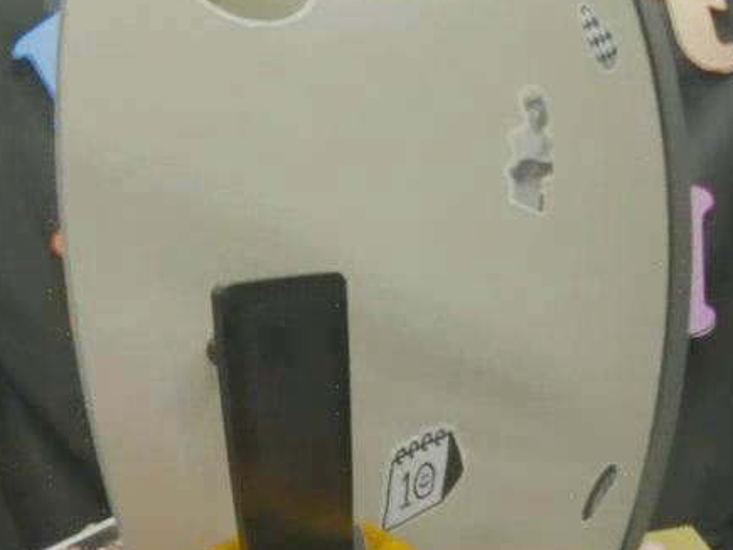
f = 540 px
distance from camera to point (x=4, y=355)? 85.8 centimetres
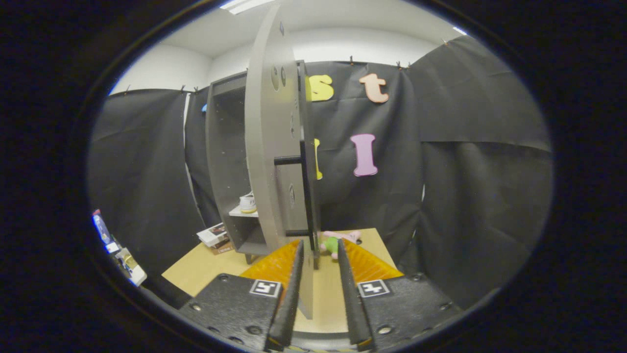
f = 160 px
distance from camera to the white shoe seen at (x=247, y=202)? 56.9 centimetres
